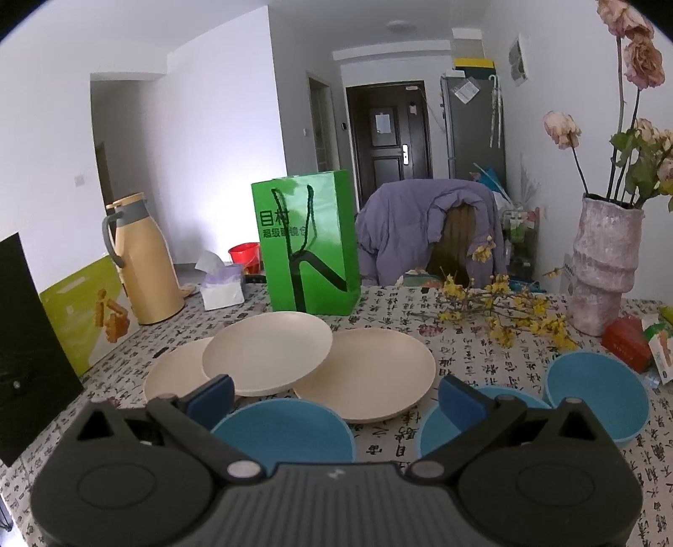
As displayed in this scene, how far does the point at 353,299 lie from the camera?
0.638 metres

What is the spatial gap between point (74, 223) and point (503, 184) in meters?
3.967

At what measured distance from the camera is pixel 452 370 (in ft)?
1.430

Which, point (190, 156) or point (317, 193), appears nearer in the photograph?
point (317, 193)

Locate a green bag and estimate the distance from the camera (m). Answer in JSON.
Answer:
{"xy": [307, 244], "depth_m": 0.582}

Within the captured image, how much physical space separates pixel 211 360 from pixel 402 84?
4.923 metres

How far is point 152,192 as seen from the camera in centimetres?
327.1

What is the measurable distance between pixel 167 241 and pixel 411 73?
421.8 cm

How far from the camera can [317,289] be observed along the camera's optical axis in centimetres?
61.7

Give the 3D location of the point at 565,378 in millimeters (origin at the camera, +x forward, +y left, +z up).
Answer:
(310, -288, -94)

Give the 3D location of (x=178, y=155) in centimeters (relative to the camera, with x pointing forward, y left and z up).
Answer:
(292.0, 179.8, 168.5)

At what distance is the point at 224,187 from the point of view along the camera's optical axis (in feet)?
9.730

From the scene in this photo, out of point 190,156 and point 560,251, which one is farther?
point 190,156

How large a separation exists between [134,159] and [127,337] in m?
3.802

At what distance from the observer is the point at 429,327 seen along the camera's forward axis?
0.552 m

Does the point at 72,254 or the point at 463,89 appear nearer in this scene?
the point at 72,254

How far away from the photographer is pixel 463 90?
89.13 inches

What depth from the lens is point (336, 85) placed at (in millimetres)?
3811
